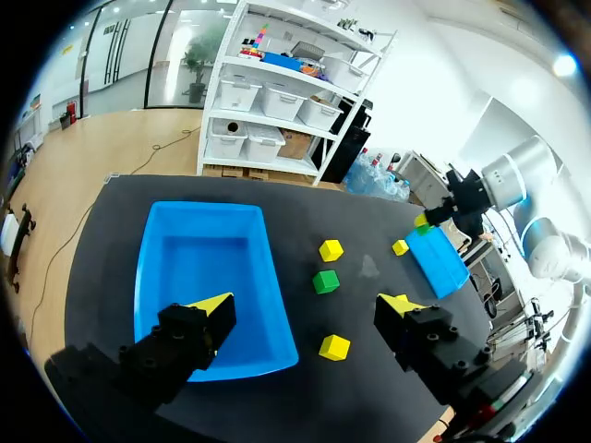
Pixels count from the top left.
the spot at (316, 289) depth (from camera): 0.316m.
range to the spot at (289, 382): 0.199m.
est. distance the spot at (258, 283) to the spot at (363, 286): 0.213m.
